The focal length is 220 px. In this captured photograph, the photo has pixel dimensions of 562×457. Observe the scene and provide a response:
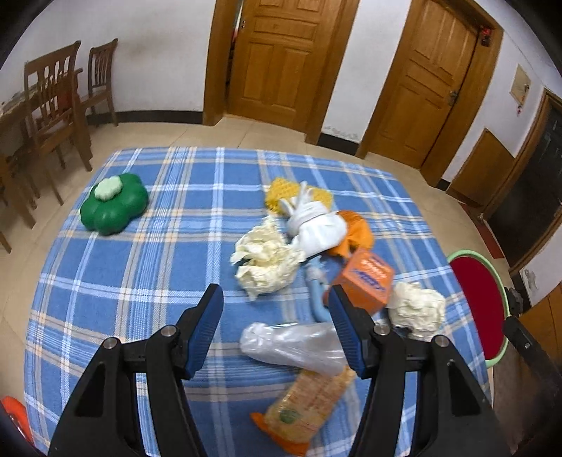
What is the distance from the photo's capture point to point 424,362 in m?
0.055

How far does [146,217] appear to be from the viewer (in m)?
0.217

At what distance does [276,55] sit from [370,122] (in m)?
0.953

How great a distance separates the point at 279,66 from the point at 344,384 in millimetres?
1967

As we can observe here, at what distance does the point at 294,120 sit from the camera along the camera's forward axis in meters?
1.735

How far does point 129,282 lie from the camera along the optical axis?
16.5cm

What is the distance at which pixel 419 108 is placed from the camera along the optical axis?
4.723ft

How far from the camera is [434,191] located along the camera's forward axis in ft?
5.629

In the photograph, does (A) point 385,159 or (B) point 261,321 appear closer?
(B) point 261,321

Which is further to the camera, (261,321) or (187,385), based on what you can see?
(261,321)

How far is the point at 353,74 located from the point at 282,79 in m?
0.611

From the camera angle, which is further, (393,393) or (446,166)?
(446,166)

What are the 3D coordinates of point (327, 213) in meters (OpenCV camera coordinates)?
(0.051, -0.020, 0.219)

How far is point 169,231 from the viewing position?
0.695 feet

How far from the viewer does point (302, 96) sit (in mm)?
1560

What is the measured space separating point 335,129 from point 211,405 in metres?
1.800

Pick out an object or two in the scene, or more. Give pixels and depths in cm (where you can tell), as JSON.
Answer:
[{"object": "clear plastic bag", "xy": [295, 343]}, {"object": "blue plaid tablecloth", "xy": [141, 281], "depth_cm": 16.9}, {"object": "green flower-shaped container", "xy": [114, 204], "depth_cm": 18.8}, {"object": "orange snack packet", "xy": [309, 404], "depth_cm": 11.3}, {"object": "white cloth", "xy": [316, 225], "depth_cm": 20.6}, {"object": "orange box", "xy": [365, 280], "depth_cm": 15.8}]

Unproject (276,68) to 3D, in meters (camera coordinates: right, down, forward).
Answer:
(-0.018, -1.372, 1.425)
